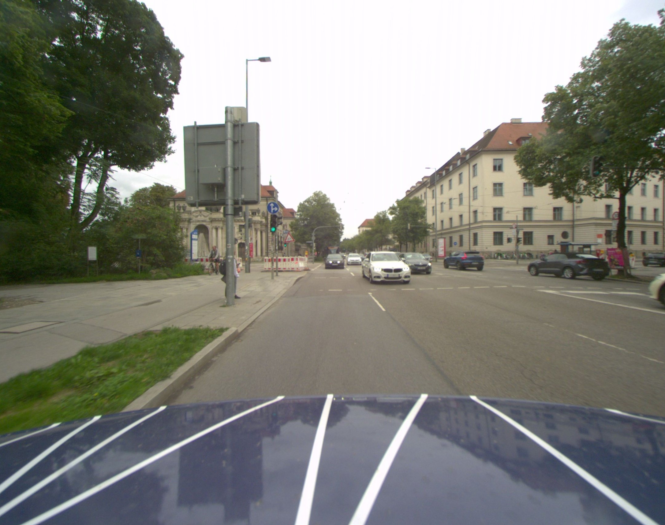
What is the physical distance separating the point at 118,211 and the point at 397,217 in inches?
2073

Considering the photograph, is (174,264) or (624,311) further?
(174,264)

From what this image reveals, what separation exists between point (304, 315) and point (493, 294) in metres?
6.64

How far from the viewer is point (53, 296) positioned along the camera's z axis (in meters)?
9.83

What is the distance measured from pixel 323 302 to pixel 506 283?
938 cm

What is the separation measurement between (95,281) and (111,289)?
10.9 ft

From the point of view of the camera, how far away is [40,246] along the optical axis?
15.3m

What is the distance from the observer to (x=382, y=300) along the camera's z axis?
9.05 metres

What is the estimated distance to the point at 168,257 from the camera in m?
15.9

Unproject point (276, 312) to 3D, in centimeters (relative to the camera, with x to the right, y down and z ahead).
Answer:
(-159, 138, 780)

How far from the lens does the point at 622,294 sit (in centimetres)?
976

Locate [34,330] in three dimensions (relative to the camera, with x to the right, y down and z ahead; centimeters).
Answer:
(-607, 138, 566)

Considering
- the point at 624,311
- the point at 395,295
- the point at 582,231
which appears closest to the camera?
the point at 624,311

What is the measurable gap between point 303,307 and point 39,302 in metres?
8.27

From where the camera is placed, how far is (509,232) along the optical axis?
4686cm

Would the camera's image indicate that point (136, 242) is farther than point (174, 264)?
No

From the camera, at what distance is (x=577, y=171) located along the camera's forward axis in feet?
47.5

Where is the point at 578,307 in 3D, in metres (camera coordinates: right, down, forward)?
(6.29, 1.15, 7.21)

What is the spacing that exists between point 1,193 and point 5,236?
7152 millimetres

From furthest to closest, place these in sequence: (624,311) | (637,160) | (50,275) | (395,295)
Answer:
(637,160) > (50,275) > (395,295) > (624,311)

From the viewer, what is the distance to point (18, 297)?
9.72 meters

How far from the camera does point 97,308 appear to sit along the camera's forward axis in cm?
772

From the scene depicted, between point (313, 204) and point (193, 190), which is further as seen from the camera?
point (313, 204)
